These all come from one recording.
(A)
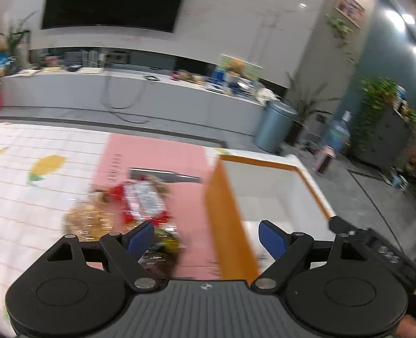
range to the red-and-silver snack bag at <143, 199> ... 341 mm.
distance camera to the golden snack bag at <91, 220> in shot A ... 293 mm.
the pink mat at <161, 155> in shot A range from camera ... 535 mm.
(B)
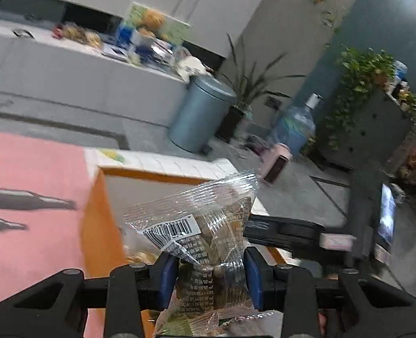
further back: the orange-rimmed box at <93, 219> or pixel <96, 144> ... Pixel <96, 144>.
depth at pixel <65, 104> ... 1380 mm.
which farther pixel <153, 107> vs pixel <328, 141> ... Pixel <328, 141>.
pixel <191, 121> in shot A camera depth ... 1593 mm.
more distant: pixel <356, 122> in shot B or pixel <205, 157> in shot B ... Pixel <356, 122> in shot B.
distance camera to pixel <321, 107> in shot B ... 2484 mm.
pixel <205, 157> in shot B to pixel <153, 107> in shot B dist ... 395 mm.
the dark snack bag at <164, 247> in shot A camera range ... 292 mm.
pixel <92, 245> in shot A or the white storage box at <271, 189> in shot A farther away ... The white storage box at <271, 189> in shot A.
